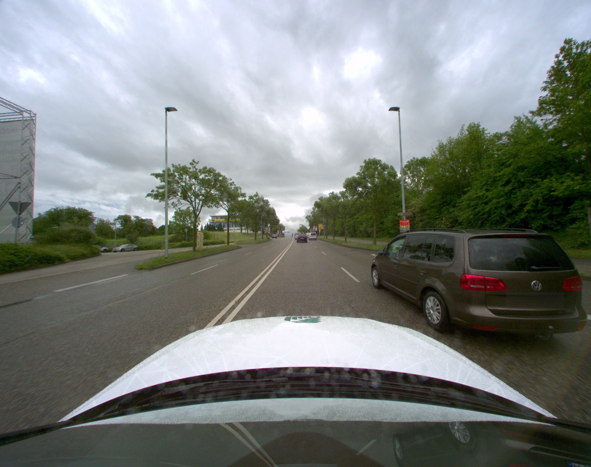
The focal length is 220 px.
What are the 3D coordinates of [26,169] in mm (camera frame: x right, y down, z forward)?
(-18061, -4079, 14639)

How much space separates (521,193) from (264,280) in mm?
14977

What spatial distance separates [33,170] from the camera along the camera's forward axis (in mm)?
14567

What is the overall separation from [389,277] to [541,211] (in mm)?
13543

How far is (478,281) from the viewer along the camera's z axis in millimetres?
2696

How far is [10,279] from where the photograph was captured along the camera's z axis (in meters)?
9.01

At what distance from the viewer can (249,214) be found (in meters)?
46.8

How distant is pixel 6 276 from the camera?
9.51 metres

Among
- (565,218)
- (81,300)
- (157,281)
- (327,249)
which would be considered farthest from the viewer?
(327,249)

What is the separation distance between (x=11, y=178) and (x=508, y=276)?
79.2 ft

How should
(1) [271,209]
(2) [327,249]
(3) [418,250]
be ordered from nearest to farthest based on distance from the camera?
(3) [418,250]
(2) [327,249]
(1) [271,209]

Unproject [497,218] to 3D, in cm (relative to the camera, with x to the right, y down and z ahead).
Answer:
(1208, -82, 1353)

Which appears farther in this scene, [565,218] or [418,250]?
[565,218]

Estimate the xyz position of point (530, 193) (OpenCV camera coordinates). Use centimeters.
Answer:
(1257, -209, 1205)

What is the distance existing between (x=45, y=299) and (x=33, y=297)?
2.25 feet

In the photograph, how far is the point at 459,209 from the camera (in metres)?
17.9

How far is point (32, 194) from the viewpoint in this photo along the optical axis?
14.6m

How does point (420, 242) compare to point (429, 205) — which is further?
point (429, 205)

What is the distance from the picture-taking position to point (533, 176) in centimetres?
1265

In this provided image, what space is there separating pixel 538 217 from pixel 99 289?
20521 mm

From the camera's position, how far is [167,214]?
15013 millimetres

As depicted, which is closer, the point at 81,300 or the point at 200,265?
the point at 81,300

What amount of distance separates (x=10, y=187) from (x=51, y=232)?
4294mm
